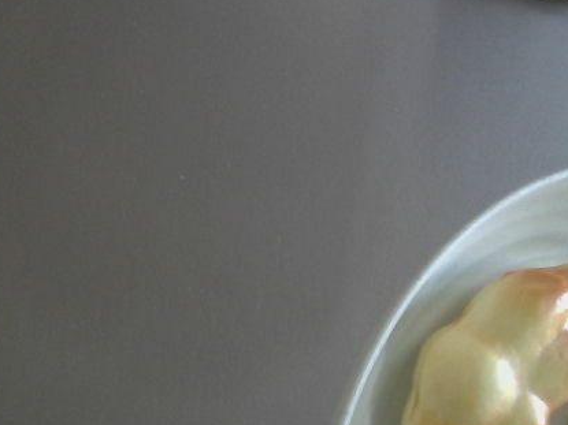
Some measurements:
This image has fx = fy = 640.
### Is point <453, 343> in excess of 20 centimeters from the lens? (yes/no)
no

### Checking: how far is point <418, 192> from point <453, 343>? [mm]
Close to 246 millimeters.

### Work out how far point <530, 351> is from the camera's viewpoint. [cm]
Close to 15.1 centimeters.

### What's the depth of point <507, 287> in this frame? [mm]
About 156 millimeters.

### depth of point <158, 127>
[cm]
Depth: 33.9 centimeters.

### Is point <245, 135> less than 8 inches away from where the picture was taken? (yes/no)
no

